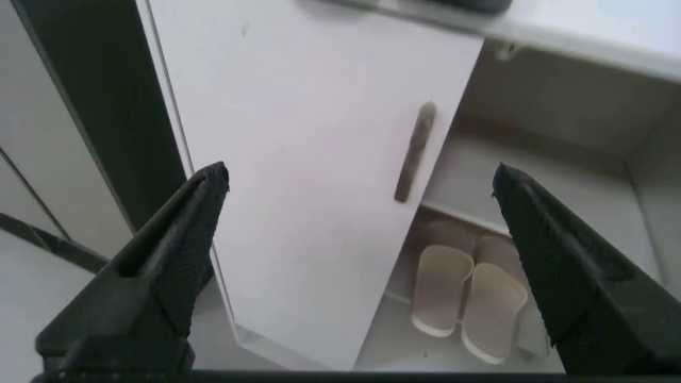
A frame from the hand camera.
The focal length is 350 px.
Prompt: depth of the spot at x=625, y=81
Give it in cm. Return JSON.
Response: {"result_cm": 40.4}

Prompt: depth of the spot at x=657, y=111
Give it in cm. Return JSON.
Response: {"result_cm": 41.1}

Prompt: Quick check: how far is the spot at x=625, y=81 from the spot at x=657, y=111, in cm? Return JSON.
Response: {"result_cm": 5.6}

